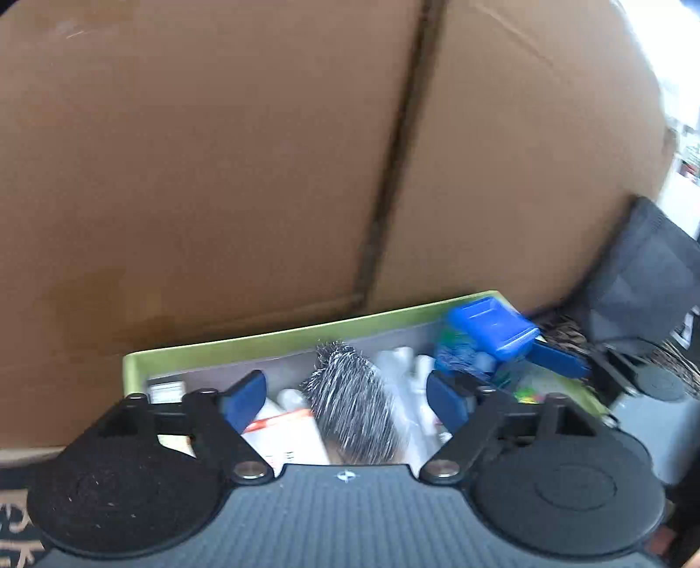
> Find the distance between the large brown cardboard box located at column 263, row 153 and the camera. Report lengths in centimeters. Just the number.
14.7
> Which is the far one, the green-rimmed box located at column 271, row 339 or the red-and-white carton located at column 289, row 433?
green-rimmed box
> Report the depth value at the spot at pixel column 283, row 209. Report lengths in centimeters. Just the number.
17.2
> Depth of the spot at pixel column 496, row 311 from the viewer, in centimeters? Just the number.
21.5
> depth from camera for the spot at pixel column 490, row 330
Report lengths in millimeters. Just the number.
197
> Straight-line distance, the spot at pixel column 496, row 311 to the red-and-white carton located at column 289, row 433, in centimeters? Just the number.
16.1
